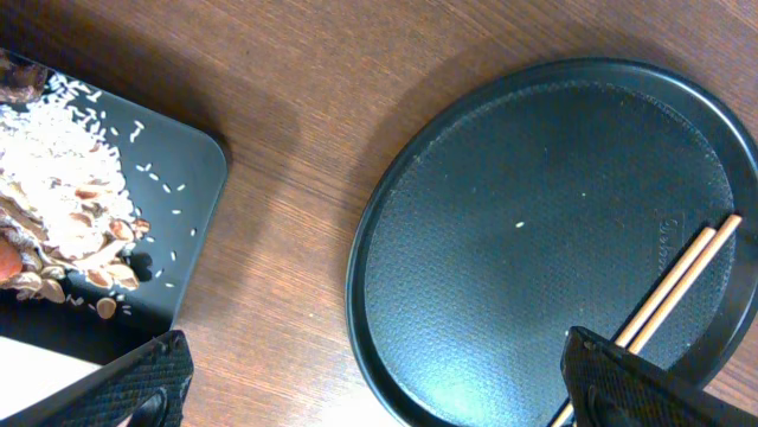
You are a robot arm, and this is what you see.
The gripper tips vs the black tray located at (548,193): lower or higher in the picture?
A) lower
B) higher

A

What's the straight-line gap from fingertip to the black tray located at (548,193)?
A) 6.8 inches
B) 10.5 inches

B

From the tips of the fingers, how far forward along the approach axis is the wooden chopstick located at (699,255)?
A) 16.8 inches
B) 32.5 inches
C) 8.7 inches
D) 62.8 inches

C

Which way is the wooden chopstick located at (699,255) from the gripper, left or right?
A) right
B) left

A

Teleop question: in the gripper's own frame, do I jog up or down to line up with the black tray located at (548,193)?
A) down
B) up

A

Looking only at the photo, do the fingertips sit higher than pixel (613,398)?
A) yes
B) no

A

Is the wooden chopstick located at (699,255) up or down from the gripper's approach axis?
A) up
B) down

B

